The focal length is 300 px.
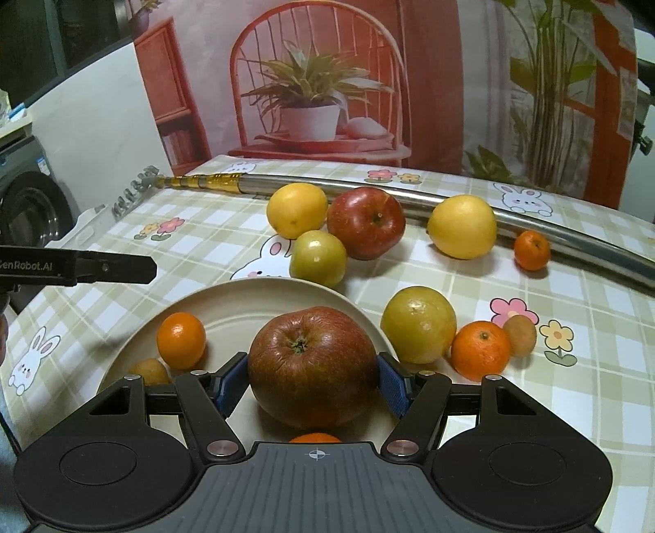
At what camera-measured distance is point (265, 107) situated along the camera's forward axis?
0.634 m

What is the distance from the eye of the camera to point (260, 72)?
570 mm

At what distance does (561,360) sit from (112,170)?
1601 mm

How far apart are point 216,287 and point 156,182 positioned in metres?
0.458

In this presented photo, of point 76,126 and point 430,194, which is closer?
point 430,194

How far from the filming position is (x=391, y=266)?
0.260 meters

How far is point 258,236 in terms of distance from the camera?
329 mm

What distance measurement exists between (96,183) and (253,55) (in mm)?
1101

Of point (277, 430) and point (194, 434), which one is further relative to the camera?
point (277, 430)

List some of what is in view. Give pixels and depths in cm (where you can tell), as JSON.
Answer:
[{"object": "red apple", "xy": [366, 221], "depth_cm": 23.9}, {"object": "mandarin", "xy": [181, 339], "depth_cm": 18.0}, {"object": "small brown fruit", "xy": [149, 372], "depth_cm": 15.8}, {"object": "beige plate", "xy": [246, 299], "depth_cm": 22.2}, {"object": "washing machine", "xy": [25, 205]}, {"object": "brownish-red apple", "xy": [312, 365], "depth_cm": 11.5}]

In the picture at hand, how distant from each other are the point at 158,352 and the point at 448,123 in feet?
2.008

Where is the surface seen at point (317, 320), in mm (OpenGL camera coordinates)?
(0, -14, -129)

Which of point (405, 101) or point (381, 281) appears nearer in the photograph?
point (381, 281)

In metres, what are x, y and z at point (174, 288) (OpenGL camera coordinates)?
(-0.146, -0.002, -0.290)

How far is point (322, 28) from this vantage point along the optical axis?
0.455 m

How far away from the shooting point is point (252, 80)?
0.590 metres

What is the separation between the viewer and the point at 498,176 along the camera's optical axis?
529 mm

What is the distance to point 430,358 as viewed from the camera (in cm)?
17.1
